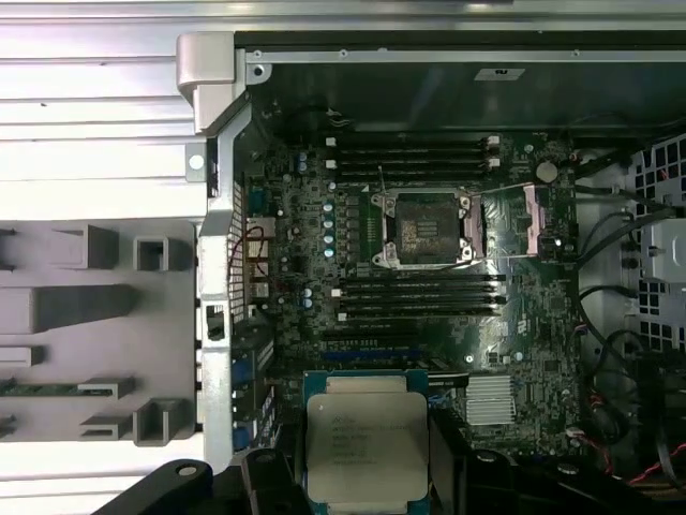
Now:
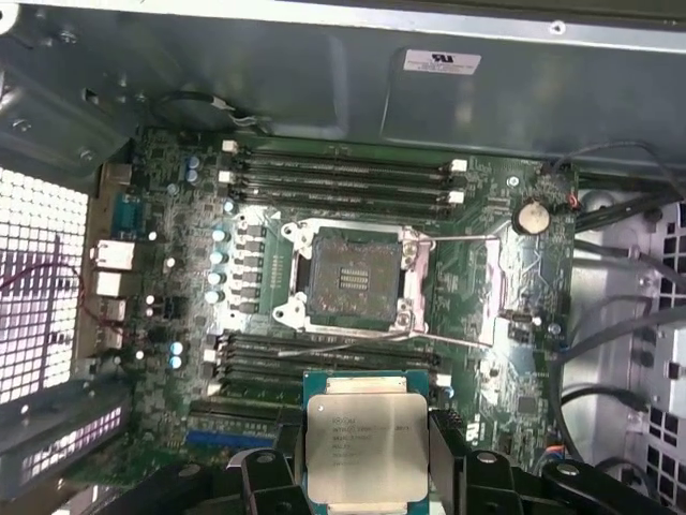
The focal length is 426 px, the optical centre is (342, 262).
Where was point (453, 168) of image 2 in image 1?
[490, 142]
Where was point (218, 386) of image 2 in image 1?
[345, 314]
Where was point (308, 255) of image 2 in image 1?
[392, 215]
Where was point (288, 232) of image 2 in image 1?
[376, 200]
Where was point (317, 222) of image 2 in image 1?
[396, 191]
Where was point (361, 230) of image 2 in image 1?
[428, 193]
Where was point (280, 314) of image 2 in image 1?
[377, 260]
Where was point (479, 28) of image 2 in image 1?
[533, 57]
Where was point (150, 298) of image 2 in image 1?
[284, 258]
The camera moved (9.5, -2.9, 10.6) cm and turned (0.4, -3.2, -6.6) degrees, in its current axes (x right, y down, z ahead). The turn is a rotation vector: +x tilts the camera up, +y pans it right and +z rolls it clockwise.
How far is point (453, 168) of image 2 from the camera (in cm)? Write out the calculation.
Match in image 1: (490, 142)
Lens distortion: small
Without the rotation = (490, 142) rotated by (-0.4, 3.2, 6.6) degrees = (530, 162)
Parallax in x = 530 - 453 = 77 px
Pixels from centre = 530 - 342 = 188 px
Depth = (focal length × move right - pixels from centre × move ahead) / parallax = (426 × 9.5 - 188 × 10.6) / 77 = (4047 - 1992.8) / 77 = 2054.2 / 77 = 26.7 cm
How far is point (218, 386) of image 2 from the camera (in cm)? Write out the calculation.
Match in image 1: (345, 314)
Lens distortion: small
Without the rotation = (345, 314) rotated by (-0.4, 3.2, 6.6) degrees = (363, 318)
Parallax in x = 363 - 218 = 145 px
Pixels from centre = 363 - 342 = 21 px
Depth = (focal length × move right - pixels from centre × move ahead) / parallax = (426 × 9.5 - 21 × 10.6) / 145 = (4047 - 222.6) / 145 = 3824.4 / 145 = 26.4 cm
